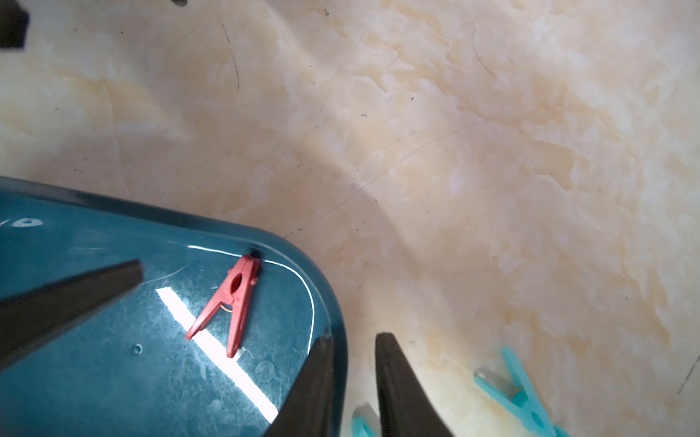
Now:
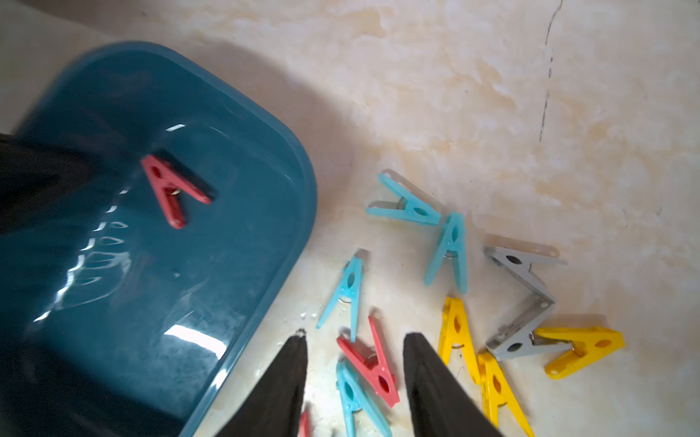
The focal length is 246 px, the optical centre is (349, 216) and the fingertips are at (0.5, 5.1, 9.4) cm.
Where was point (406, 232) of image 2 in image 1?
[503, 423]
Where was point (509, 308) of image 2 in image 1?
out of view
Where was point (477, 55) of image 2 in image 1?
[653, 265]
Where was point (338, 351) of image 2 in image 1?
out of view
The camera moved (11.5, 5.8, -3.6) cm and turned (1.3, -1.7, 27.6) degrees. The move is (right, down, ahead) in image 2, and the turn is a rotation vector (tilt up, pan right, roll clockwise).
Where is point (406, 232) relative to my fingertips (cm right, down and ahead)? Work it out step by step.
Match in image 1: (503, 423)
Lens distortion: small
With the camera's turn undone = (503, 423) rotated by (-1.3, 1.7, -27.6) degrees = (599, 336)
Shift in x = 599 − 406 = 193 px
Pixels from centre = 599 − 349 = 250 px
Depth = (focal length × move right − pixels from centre × move ahead) / shift = (246 × 11.5 − 250 × (-3.6)) / 193 = (2829 − (-900)) / 193 = 3729 / 193 = 19.3 cm
Right of the camera = (x − centre x) × depth / focal length = (406 − 349) × 19.3 / 246 = 4.5 cm
Down from the camera = (y − centre y) × depth / focal length = (232 − 216) × 19.3 / 246 = 1.3 cm
Offset = (right, down, depth) − fingertips = (4.5, 1.3, 19.3) − (0.5, 5.1, 9.4) = (4.0, -3.8, 9.9) cm
Would closing now pinch that exact spot? no
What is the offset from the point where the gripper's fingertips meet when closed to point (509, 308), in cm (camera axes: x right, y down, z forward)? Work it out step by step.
Match in image 1: out of view, so can't triangulate
Depth by eye ≈ 18.8 cm
Right of the camera ≈ 12.2 cm
Down from the camera ≈ 6.6 cm
Offset = (right, down, depth) − fingertips = (12.2, 6.6, 18.8) − (0.5, 5.1, 9.4) = (11.7, 1.5, 9.4) cm
Would closing now pinch that exact spot? no
